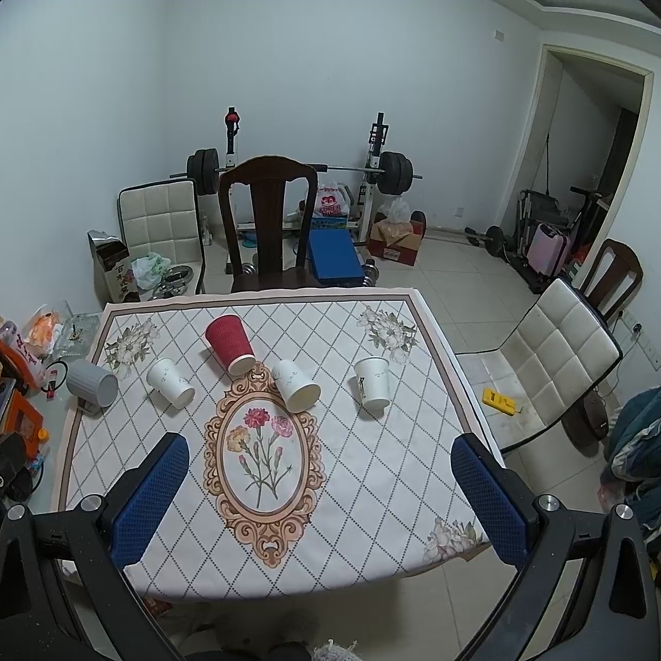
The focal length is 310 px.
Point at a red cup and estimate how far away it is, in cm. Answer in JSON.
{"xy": [224, 333], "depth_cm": 62.9}
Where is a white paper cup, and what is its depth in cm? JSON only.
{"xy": [301, 393], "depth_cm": 57.0}
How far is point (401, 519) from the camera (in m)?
0.471
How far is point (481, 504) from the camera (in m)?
0.084
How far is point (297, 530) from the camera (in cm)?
45.1
